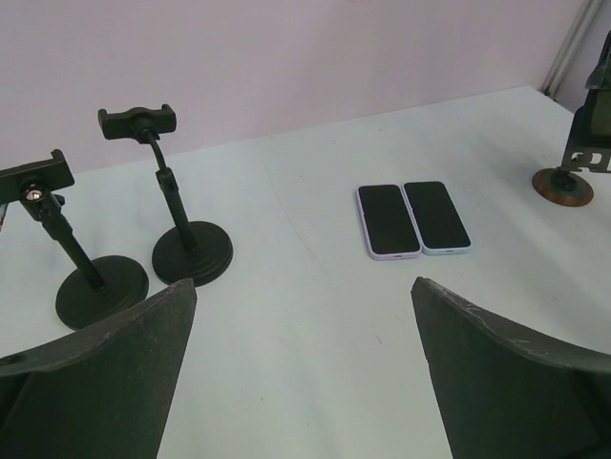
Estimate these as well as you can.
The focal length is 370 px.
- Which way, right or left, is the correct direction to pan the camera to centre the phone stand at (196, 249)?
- left
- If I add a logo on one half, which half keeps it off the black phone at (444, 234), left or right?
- left
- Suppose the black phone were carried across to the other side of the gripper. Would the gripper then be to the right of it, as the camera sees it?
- yes
